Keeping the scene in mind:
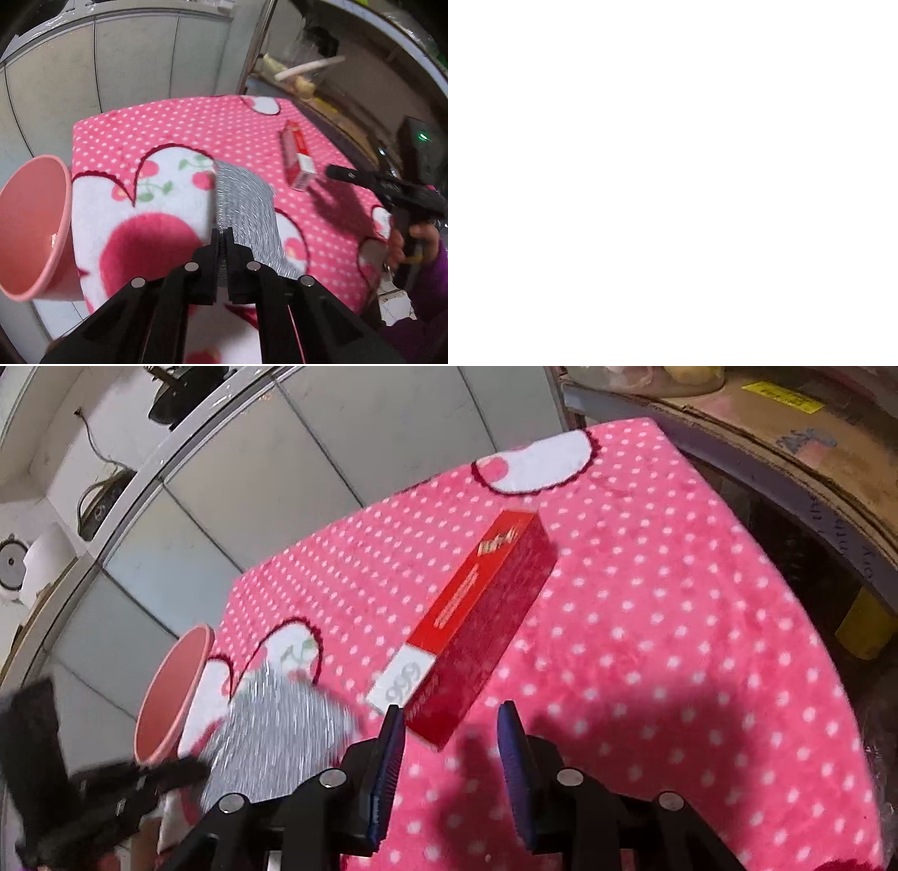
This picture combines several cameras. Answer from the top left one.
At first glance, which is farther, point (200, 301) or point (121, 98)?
point (121, 98)

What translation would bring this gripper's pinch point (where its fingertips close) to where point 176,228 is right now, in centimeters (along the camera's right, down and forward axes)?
(-4.5, 0.3, 3.3)

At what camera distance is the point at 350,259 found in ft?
0.582

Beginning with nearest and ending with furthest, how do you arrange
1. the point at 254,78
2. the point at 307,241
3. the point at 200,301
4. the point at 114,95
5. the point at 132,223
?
1. the point at 200,301
2. the point at 132,223
3. the point at 307,241
4. the point at 254,78
5. the point at 114,95

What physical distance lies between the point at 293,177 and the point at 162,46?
2.685ft

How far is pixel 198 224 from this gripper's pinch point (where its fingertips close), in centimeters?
4.8

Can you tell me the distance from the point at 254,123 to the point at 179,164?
18.1 cm

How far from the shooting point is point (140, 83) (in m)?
0.637

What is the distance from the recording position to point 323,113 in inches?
15.40

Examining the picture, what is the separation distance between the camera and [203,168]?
0.708 feet

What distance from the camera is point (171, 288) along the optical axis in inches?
2.40

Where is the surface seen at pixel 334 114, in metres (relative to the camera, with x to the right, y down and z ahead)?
(0.350, -0.238, 0.423)

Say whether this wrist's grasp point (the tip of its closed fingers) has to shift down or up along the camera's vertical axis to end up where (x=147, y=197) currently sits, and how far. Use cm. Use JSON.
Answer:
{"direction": "up", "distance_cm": 2.7}

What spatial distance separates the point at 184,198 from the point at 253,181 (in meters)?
0.083

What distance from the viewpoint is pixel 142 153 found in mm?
207

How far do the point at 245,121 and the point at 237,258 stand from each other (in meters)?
0.279

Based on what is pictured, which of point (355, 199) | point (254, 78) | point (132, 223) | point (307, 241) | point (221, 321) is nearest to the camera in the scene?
point (221, 321)

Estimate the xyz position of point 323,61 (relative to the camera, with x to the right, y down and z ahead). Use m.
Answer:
(0.308, -0.397, 0.350)

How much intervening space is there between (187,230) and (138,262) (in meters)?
0.058

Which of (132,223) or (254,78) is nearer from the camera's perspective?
(132,223)

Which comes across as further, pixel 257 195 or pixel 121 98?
pixel 121 98

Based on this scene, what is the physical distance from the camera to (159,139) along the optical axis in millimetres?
230

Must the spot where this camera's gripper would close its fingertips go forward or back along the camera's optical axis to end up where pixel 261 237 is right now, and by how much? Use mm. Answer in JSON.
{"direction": "forward", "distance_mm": 34}

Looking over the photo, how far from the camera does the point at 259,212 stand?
0.590 feet

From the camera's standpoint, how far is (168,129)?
9.67 inches

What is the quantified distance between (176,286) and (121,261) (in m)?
0.099

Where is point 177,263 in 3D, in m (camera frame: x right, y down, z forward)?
(-0.040, 0.066, 0.142)
